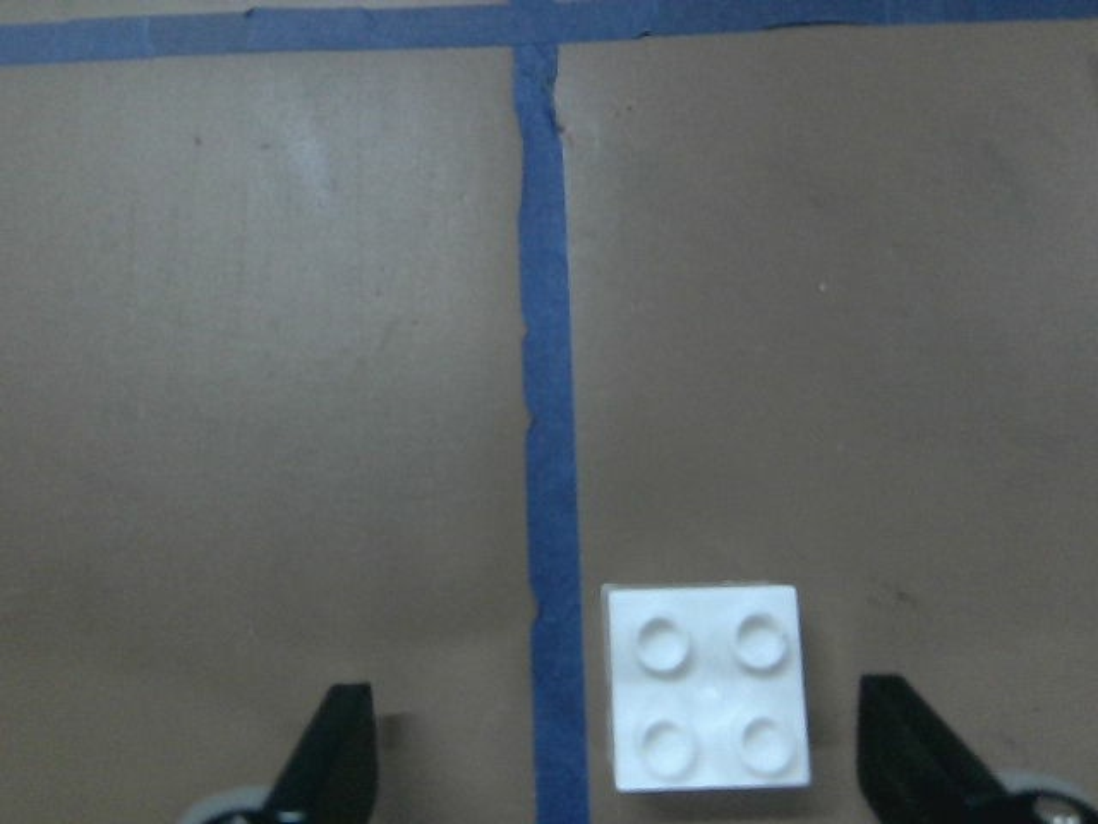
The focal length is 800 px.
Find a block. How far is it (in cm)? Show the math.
Position in the image: (704, 660)
Edges: (700, 585), (713, 788)
Size in pixels = sqrt((713 - 700)^2 + (788 - 585)^2) = 203 px
True size: about 3.3 cm
Distance = focal length * true size / size in pixels = 800 * 3.3 / 203 = 13.0 cm
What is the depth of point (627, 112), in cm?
17.0
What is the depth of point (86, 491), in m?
0.159
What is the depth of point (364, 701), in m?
0.140
